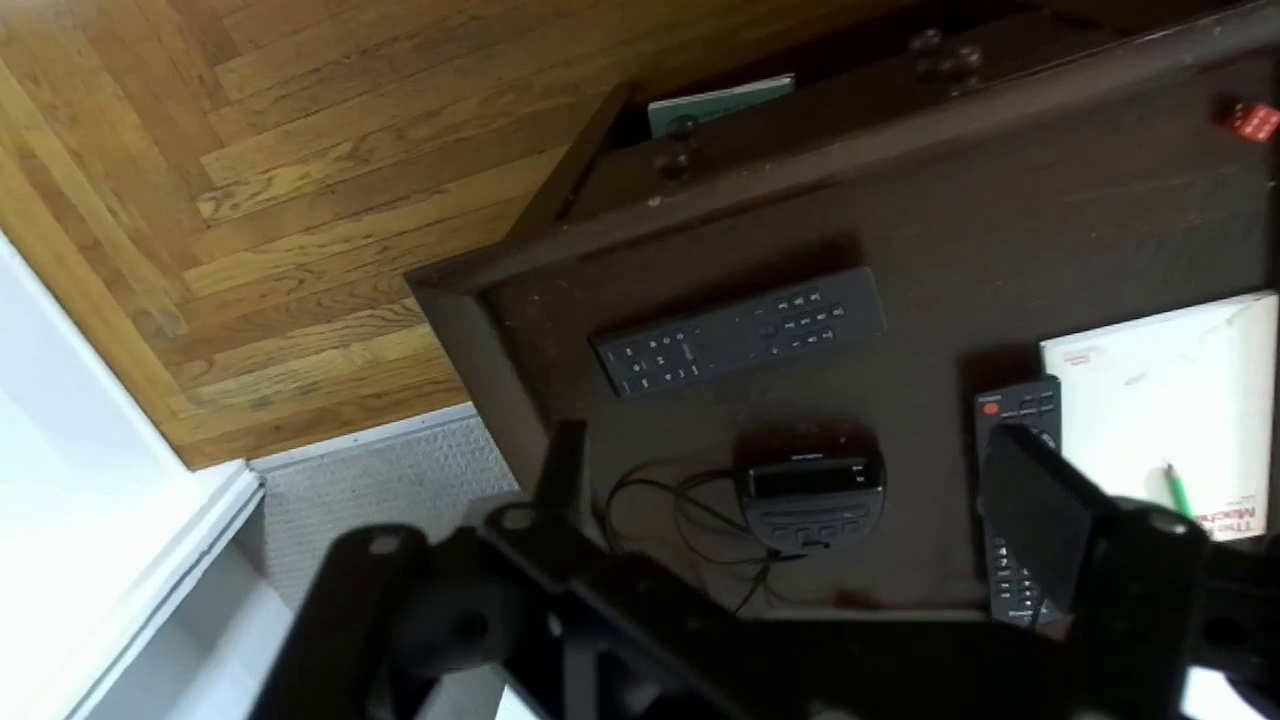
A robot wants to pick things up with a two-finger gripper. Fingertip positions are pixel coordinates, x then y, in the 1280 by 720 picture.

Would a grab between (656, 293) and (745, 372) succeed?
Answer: Yes

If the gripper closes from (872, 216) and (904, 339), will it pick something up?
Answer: No

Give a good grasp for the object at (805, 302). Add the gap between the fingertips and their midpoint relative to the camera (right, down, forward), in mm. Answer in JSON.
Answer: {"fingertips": [[703, 277], [746, 374]], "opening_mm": 75, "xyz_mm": [50, -22, 459]}

